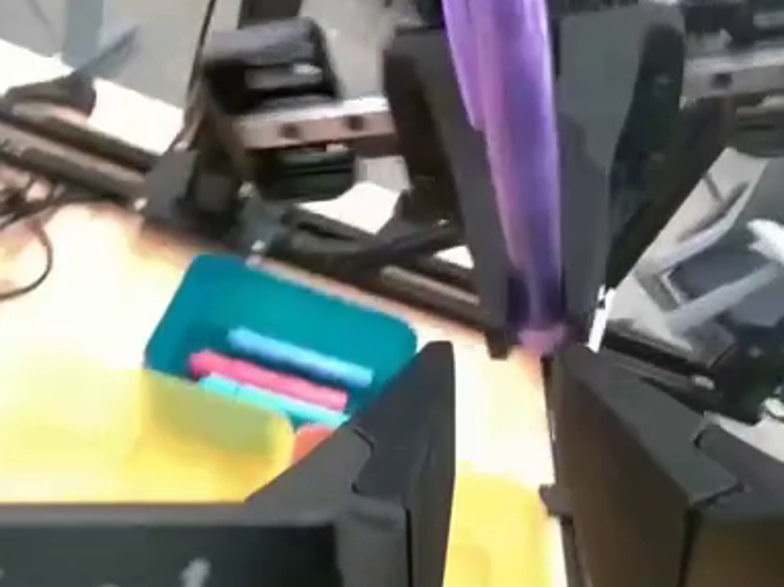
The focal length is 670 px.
How far does the red marker @ (x=210, y=364) sit to either side of the jaws?
left by 19.0 centimeters
how far in front of the tool tip is the red marker @ (x=210, y=364), along the approach
34.8 centimeters
